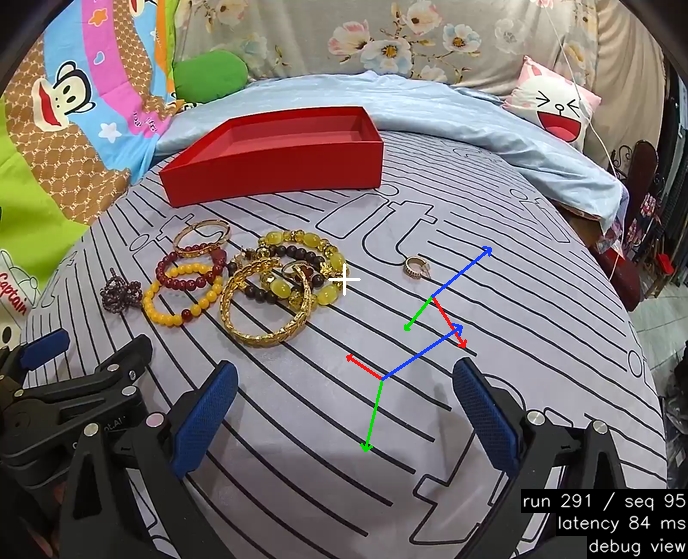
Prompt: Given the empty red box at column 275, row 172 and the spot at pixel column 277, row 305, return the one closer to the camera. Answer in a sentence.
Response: I'd say the spot at pixel column 277, row 305.

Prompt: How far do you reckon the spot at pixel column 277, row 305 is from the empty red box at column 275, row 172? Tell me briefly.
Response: Somewhere around 5.7 in.

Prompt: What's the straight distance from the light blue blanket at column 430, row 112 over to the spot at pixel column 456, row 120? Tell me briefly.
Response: Straight line: 2.6 in.

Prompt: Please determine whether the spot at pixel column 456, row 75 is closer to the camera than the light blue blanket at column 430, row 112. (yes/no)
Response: no

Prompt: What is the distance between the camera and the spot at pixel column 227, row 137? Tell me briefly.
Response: Around 14.8 in.

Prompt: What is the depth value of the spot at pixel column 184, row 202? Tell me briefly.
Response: 9.8 in.

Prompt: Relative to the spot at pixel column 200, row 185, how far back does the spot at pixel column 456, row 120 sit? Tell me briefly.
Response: About 7.0 in.

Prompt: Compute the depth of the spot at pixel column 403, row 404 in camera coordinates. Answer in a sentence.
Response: I'd estimate 4.8 in.

